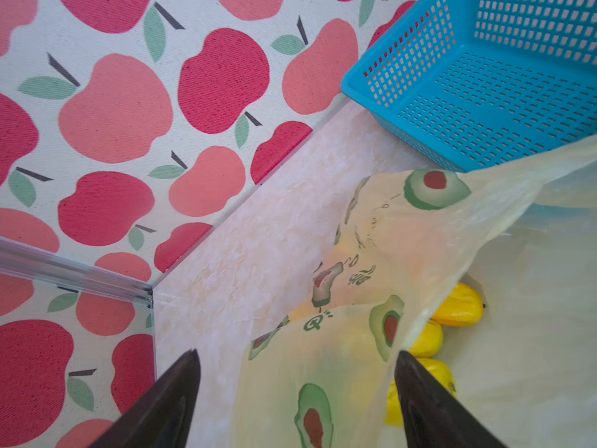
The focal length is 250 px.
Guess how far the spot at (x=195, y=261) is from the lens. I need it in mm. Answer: 585 mm
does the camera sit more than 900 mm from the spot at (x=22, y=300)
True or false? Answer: False
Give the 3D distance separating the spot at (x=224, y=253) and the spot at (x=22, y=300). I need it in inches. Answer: 14.3 in
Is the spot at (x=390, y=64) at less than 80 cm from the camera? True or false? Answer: True
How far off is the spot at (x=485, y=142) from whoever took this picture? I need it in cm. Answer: 35.3 cm
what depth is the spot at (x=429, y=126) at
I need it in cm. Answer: 41.3 cm
